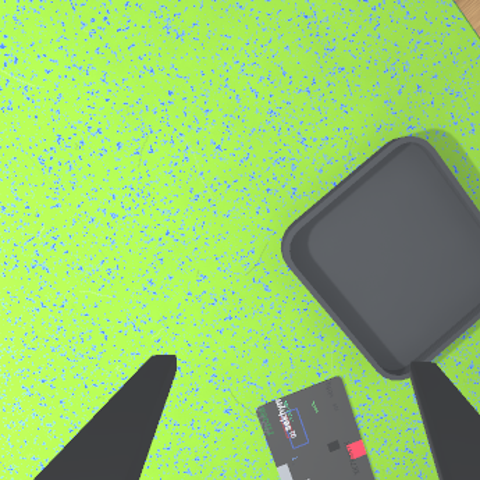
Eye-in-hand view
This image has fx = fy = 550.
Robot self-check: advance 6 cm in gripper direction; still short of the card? yes
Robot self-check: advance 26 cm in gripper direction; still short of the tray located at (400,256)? no
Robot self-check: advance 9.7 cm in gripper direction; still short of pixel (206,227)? yes
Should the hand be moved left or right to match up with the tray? right
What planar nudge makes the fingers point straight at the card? 1 cm right; 14 cm down
